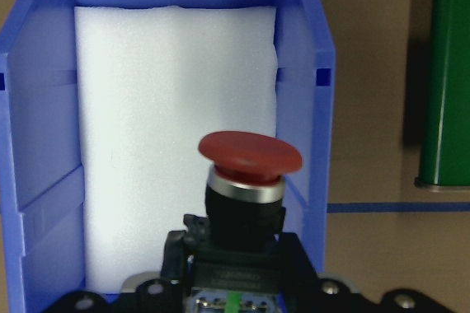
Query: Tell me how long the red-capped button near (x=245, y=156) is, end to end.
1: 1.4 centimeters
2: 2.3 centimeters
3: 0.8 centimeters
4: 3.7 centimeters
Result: 4: 3.7 centimeters
